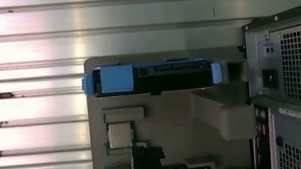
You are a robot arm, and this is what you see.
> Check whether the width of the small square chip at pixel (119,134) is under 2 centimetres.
no
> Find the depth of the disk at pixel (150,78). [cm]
around 22.2 centimetres
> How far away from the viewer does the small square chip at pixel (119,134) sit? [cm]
around 35.6 centimetres
